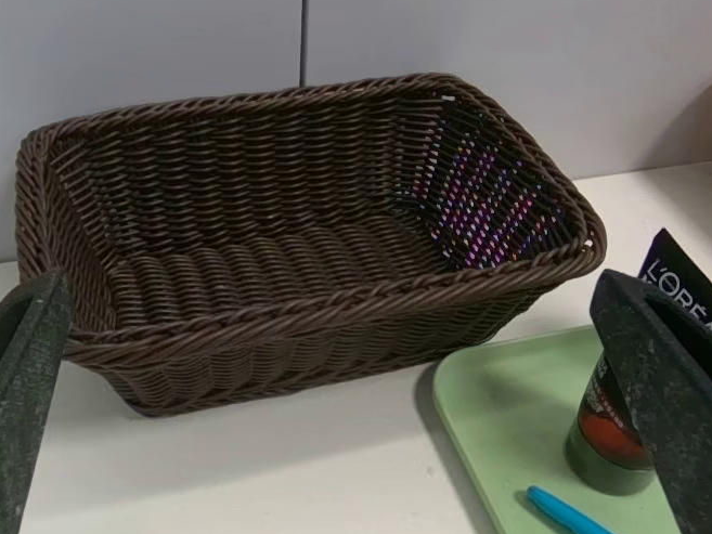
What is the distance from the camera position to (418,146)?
503 millimetres

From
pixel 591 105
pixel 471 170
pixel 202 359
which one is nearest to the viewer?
pixel 202 359

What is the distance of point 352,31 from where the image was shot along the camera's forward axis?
45.2 cm

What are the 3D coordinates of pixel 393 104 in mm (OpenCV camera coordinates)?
(24, -108, 481)

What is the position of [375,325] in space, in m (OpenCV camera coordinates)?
(0.009, 0.030, 0.359)

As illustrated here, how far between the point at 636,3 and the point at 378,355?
31.1cm

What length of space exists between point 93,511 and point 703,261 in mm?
447

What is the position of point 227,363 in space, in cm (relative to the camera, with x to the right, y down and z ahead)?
(-6.5, 4.9, 34.6)

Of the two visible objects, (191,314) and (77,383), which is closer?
(77,383)

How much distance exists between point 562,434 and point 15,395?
1.176 feet

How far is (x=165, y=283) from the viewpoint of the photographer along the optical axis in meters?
0.451

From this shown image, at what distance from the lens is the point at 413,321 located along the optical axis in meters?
0.371

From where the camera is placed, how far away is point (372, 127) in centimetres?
48.5

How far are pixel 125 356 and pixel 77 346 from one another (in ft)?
0.070

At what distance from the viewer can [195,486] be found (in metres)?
0.354

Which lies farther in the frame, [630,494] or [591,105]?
[591,105]

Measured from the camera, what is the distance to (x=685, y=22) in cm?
53.6

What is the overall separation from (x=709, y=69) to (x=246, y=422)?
1.456ft

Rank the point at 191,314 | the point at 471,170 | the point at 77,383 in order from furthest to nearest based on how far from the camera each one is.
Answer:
the point at 471,170 → the point at 191,314 → the point at 77,383

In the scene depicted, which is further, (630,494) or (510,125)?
(510,125)

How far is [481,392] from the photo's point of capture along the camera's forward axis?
0.415 metres

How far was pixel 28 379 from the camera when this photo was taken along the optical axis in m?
0.091

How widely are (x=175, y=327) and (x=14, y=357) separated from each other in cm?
22.2
